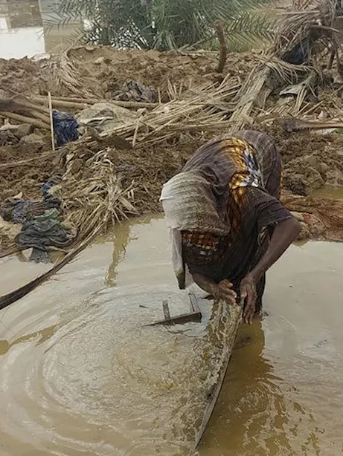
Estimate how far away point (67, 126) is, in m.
6.387
